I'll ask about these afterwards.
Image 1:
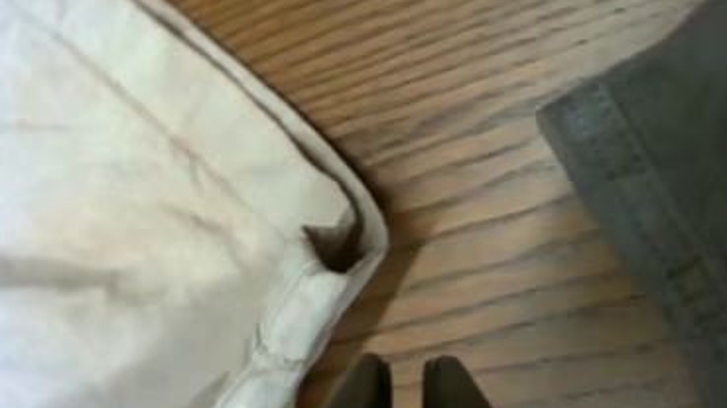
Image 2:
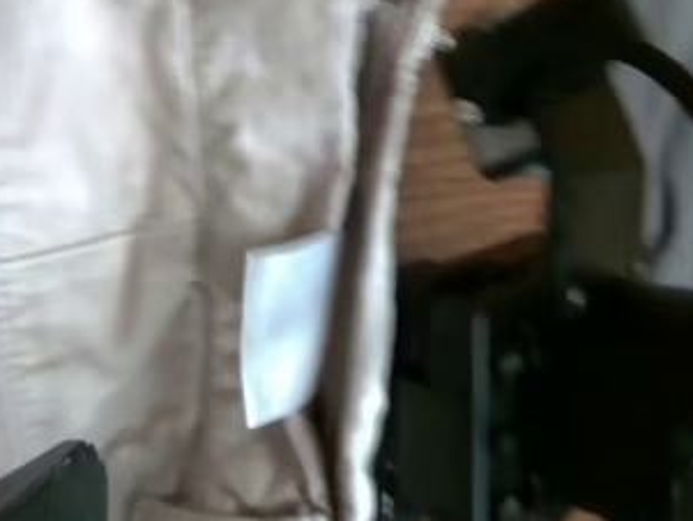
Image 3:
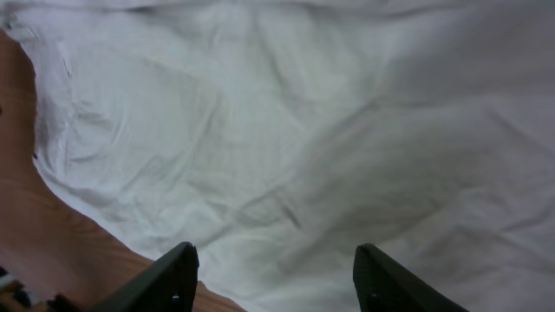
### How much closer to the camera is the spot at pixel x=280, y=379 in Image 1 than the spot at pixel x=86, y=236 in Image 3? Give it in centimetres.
20.3 cm

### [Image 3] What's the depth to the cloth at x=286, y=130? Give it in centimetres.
20.2 cm

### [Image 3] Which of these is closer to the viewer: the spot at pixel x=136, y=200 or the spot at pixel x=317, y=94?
The spot at pixel x=317, y=94

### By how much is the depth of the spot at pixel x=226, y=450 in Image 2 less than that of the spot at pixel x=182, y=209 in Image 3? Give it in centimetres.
5.1 cm

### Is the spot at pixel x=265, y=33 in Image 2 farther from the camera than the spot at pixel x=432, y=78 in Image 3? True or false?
True

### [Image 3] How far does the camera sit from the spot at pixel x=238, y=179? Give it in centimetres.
23.5 cm

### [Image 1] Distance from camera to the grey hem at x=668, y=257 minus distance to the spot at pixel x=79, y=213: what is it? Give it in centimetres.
-9.1 cm

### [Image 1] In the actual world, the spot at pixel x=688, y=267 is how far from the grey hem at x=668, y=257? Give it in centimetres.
0.5 cm

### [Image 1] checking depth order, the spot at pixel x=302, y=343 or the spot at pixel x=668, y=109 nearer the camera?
The spot at pixel x=668, y=109

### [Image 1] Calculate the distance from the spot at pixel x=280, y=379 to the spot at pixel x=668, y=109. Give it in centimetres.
13.4 cm

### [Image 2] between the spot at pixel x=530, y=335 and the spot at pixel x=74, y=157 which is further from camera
The spot at pixel x=74, y=157

